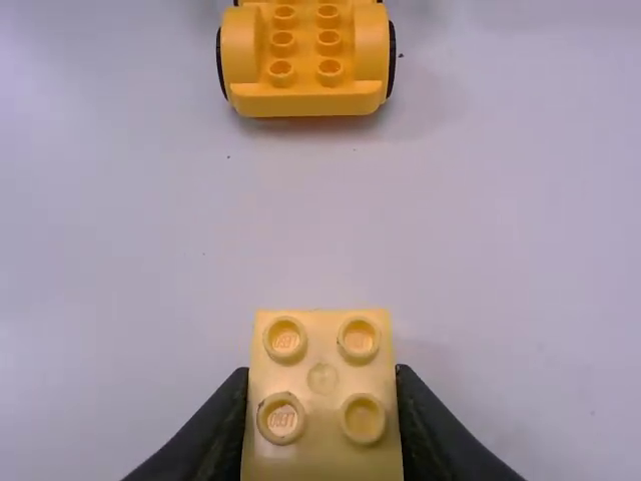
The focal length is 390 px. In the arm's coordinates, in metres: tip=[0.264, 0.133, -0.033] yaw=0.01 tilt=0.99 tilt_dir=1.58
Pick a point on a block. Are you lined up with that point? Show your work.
Block: pixel (323, 401)
Spot straight below the gripper: (324, 389)
Gap right in the picture ≈ 0.000 m
Gap up in the picture ≈ -0.005 m
Picture right, in the arm's axes = (cos(yaw), sin(yaw)) = (cos(0.01), sin(0.01)) = (1.000, 0.010)
Picture up, in the arm's axes = (-sin(yaw), cos(yaw)) = (-0.010, 1.000)
Move = gap right * picture right + gap up * picture up = 0.000 * (1.000, 0.010) + (-0.005) * (-0.010, 1.000) = (0.000, -0.005) m
Goal = tip + move = (0.264, 0.133) + (0.000, -0.005) = (0.264, 0.128) m
Distance to move = sqrt(0.000^2 + (-0.005)^2) = 0.005 m
Lined up (within 0.02 m)? 0.005 < 0.02, so yes
